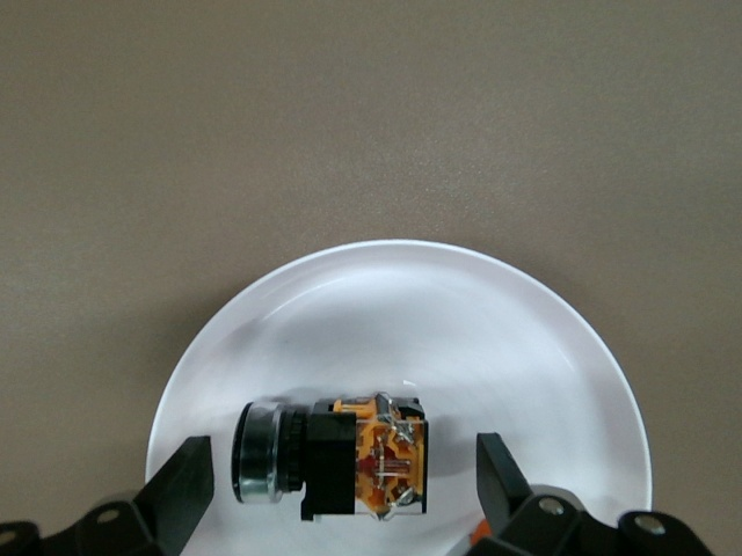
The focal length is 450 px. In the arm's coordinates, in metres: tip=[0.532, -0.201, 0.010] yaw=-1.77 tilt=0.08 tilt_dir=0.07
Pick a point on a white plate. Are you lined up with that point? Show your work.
White plate: at (436, 323)
Spot straight below the gripper: (343, 442)
Gap right in the image ≈ 0.037 m
Gap up in the image ≈ 0.041 m
Image right, in the arm's axes = (cos(yaw), sin(yaw)) = (cos(-1.77), sin(-1.77)) = (-0.198, -0.980)
Image up, in the arm's axes = (-sin(yaw), cos(yaw)) = (0.980, -0.198)
Move = gap right × image right + gap up × image up = 0.037 × (-0.198, -0.980) + 0.041 × (0.980, -0.198) = (0.033, -0.044) m
New position = tip + move = (0.532, -0.201) + (0.033, -0.044) = (0.565, -0.245) m
Distance to move = √(0.033² + (-0.044)²) = 0.055 m
Lined up (within 0.02 m)? 0.055 ≥ 0.02, so no
